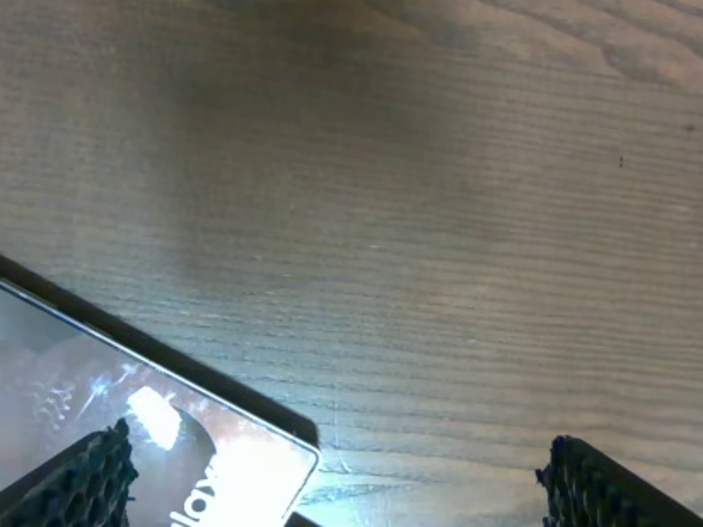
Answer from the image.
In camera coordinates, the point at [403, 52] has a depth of 22.1 cm.
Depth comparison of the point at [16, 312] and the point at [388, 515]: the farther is the point at [388, 515].
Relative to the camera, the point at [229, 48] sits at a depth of 20.6 cm.
